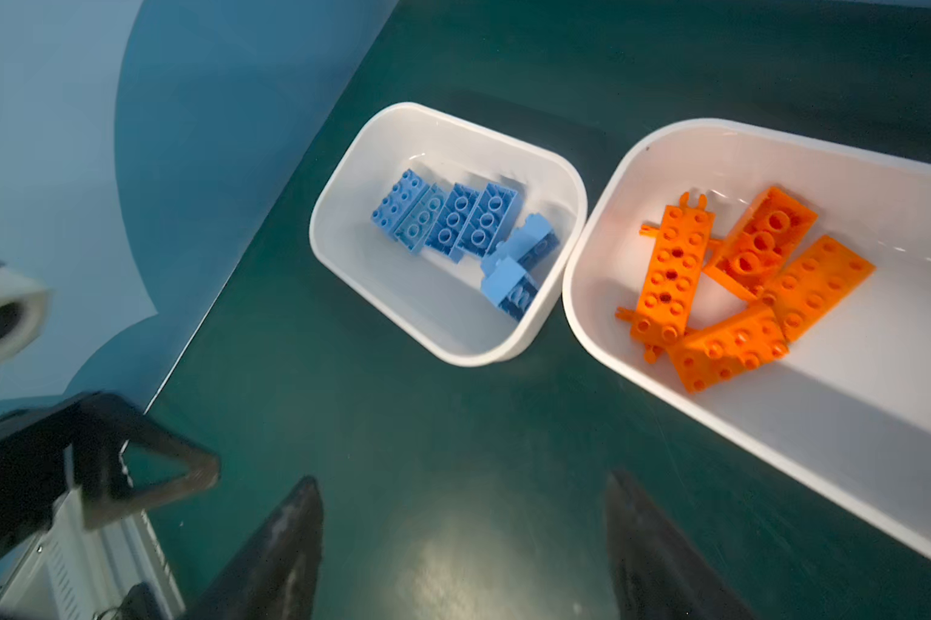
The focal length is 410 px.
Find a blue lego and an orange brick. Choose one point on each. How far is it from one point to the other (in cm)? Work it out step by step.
Blue lego: pixel (460, 201), depth ≈ 37.9 cm
Orange brick: pixel (805, 292), depth ≈ 25.4 cm
Difference in the image plane ≈ 22.3 cm
Depth difference = 37.9 - 25.4 = 12.5 cm
Distance = √(difference in the image plane² + depth difference²) = √(22.3² + 12.5²) = 25.6 cm
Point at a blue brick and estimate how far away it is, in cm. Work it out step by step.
Position in the image: (408, 188)
Edge pixels: (380, 228), (417, 174)
Span in the image = √((417 - 380)² + (228 - 174)²) = 65 px
Actual span ≈ 6.2 cm
Distance = focal length × actual span / span in the image = 410 × 6.2 / 65 = 39.1 cm
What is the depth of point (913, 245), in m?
0.250
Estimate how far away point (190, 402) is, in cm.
48.5
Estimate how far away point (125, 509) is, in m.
0.222
